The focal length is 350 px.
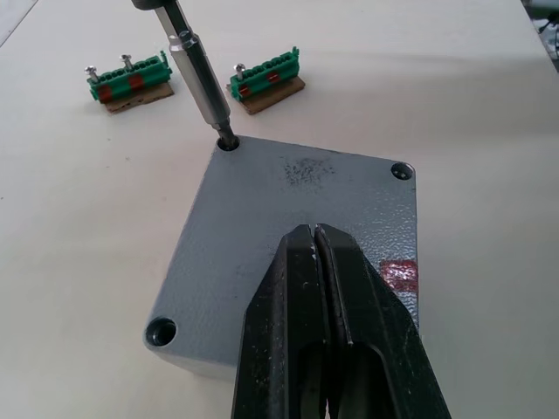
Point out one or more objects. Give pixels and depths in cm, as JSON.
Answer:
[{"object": "lid", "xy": [297, 201], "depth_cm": 11.0}]

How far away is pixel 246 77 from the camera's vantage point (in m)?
0.200

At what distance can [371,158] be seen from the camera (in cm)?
12.0

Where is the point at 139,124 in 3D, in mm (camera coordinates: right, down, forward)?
(-84, -51, 203)

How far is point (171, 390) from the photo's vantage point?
0.128 meters

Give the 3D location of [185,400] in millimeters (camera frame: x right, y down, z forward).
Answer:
(-35, 71, 126)

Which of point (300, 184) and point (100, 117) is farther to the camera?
point (100, 117)

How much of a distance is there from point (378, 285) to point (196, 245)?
54mm

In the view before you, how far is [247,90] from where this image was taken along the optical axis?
201mm

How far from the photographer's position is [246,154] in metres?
0.118

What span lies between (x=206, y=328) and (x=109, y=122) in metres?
0.164

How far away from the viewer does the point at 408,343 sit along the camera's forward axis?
61mm

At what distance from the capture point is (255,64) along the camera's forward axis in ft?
0.782

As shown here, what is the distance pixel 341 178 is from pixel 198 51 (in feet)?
0.193

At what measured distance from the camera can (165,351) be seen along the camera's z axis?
0.086m

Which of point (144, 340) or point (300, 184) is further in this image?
point (300, 184)

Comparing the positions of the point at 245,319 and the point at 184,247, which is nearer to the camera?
the point at 245,319

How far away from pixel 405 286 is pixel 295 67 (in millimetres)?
162
